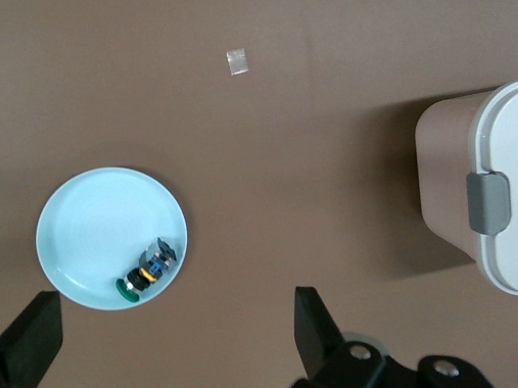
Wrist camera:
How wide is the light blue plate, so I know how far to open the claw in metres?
0.185 metres.
